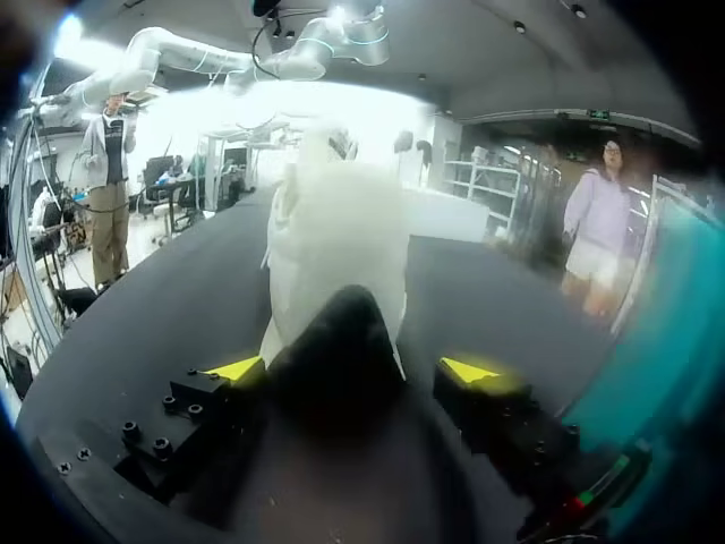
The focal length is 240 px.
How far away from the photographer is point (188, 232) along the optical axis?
0.36 m

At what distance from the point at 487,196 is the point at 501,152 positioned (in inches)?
59.84

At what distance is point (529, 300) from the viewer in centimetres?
27.6

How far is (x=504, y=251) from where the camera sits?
2.96m

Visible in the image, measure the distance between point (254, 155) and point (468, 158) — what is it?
4.47 meters

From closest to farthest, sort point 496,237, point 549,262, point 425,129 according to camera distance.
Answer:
point 496,237 → point 549,262 → point 425,129

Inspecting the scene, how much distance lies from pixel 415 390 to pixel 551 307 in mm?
283

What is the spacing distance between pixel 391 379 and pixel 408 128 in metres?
5.28

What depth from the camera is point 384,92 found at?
3706 millimetres

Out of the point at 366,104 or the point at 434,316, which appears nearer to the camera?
the point at 434,316

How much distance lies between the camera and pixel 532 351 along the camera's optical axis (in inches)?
6.86

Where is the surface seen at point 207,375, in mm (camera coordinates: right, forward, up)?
(-53, 69, -36)

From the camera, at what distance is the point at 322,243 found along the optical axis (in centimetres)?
10.6

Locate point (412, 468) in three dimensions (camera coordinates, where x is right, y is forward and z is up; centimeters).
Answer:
(2.9, 8.7, -9.6)

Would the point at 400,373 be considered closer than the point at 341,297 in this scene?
No

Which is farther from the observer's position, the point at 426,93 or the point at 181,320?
the point at 426,93

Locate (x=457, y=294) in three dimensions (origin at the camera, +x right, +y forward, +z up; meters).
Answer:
(0.122, 0.267, -0.023)

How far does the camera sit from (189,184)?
169.9 centimetres

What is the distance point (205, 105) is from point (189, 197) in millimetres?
1829

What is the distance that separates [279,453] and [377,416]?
0.06 meters

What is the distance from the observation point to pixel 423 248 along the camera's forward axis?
1.371 feet

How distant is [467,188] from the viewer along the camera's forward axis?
415.5 centimetres

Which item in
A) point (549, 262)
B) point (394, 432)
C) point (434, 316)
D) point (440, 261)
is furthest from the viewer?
point (549, 262)
